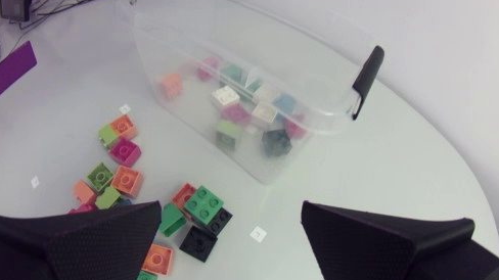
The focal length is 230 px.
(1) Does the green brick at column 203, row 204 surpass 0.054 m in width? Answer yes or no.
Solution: no
